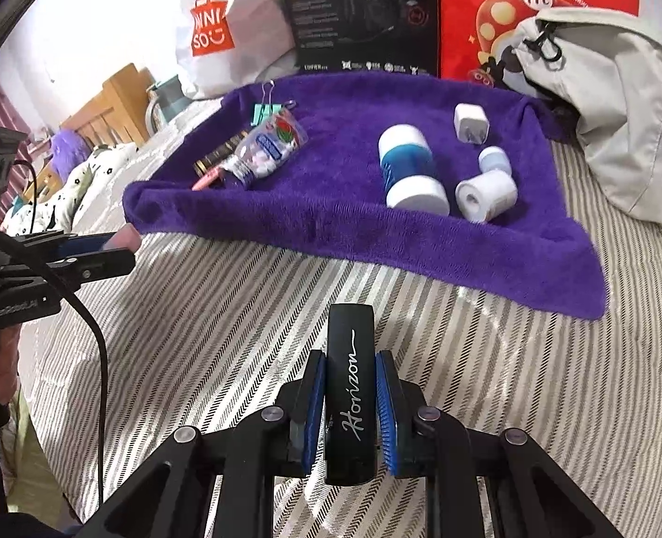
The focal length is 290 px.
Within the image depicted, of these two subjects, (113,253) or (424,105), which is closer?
(113,253)

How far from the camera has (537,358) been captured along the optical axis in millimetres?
119

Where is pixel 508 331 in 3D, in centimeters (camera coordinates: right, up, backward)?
(9.6, -3.3, -13.2)

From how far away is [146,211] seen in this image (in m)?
0.220

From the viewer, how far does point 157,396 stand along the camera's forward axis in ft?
0.484

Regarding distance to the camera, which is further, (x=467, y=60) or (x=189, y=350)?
(x=467, y=60)

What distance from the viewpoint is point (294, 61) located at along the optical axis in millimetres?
364

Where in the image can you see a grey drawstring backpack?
(635, 108)

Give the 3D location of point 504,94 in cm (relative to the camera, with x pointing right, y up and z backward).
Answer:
(16.7, 17.7, -20.7)

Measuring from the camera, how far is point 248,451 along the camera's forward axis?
0.197 feet

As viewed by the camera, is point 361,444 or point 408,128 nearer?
point 361,444

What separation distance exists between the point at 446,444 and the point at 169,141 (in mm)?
476

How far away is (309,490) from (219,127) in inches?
13.20

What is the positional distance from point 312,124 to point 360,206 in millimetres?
171

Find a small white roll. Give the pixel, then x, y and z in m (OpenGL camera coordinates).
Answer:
(485, 197), at (0.091, 0.044, -0.149)

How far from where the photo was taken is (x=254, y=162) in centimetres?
21.2

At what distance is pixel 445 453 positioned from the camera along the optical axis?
0.057 meters

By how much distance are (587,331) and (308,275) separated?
0.180 meters

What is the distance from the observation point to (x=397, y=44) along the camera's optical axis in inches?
10.89
